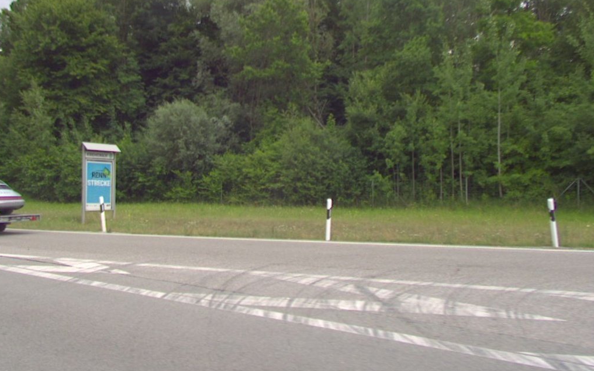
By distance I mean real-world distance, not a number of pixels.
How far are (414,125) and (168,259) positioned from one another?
2226 cm

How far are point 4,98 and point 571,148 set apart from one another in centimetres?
4335

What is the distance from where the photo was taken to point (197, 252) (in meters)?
11.9

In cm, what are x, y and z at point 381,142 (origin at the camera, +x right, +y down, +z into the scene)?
(441, -222, 3219)

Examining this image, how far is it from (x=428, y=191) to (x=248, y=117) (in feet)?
46.4

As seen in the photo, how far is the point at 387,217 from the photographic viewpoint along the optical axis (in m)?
25.2

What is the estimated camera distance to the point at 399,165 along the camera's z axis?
31.1m

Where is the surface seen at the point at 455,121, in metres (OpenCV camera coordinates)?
(8.03, -3.22, 31.81)

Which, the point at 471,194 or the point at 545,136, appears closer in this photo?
the point at 545,136

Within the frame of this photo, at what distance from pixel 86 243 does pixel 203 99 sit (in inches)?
1442

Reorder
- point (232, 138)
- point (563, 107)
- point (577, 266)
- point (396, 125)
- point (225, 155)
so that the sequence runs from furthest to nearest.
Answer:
1. point (225, 155)
2. point (232, 138)
3. point (396, 125)
4. point (563, 107)
5. point (577, 266)

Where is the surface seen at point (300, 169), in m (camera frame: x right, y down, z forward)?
(0.13, -0.86, 32.34)

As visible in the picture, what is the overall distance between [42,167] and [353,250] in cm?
3229

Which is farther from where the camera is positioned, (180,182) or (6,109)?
(6,109)

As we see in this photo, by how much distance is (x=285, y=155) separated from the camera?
31606 mm

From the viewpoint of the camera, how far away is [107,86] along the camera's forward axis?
145 ft

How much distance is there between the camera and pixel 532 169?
29.8 metres

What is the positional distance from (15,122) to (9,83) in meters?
3.67

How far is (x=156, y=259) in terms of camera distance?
10895 mm

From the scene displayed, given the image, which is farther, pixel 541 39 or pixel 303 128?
pixel 541 39

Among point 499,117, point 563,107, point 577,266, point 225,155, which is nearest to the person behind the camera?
point 577,266

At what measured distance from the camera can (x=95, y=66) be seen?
42533 mm

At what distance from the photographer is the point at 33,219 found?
14947 millimetres
